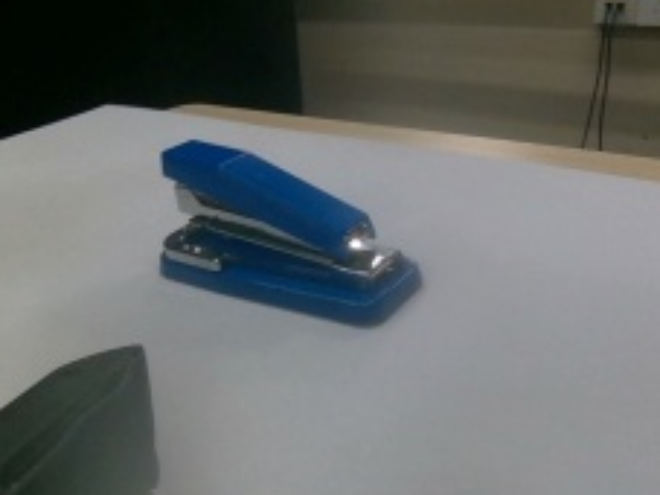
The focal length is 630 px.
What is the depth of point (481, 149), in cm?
52.0
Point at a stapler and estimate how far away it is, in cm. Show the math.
Position in the image: (274, 246)
Opposite edges: (271, 305), (301, 180)
Span in pixels = √((301 − 271)² + (305 − 180)²) = 129 px
True span ≈ 5.9 cm
Depth = focal length × true span ÷ span in pixels = 630 × 5.9 ÷ 129 = 28.8 cm
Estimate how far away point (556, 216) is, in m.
0.353
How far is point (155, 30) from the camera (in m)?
1.040
